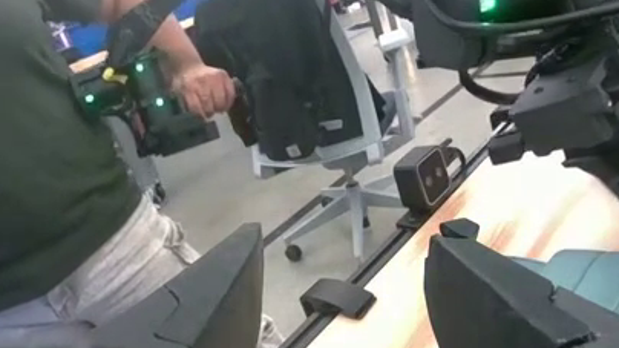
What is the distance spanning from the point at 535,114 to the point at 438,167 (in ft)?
0.615

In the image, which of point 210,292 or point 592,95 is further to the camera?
point 592,95

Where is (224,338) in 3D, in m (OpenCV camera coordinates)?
(-0.012, 0.023, 0.071)

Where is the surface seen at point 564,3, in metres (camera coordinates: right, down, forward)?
(0.156, -0.104, 0.303)

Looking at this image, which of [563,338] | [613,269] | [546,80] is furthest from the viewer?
[546,80]

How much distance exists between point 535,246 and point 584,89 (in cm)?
15.4

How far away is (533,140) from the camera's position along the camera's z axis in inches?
11.76

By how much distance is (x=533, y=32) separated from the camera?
1.012 feet

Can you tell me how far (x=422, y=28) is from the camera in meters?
0.316

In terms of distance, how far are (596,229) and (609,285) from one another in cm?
14.8

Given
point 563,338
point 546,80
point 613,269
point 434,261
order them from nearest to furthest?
1. point 563,338
2. point 434,261
3. point 613,269
4. point 546,80

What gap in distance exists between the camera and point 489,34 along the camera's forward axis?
0.915ft

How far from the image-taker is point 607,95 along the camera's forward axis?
0.267m

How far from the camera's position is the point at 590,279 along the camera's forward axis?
0.840 ft

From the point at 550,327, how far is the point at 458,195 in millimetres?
432

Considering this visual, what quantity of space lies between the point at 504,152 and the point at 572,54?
0.290 feet

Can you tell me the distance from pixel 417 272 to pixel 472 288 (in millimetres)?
330

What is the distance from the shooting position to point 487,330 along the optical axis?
0.252ft

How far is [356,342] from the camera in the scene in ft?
1.154

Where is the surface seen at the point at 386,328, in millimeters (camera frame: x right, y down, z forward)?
(54, 109, 354)

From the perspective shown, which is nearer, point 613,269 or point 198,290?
point 198,290

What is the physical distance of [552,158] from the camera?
1.586 feet
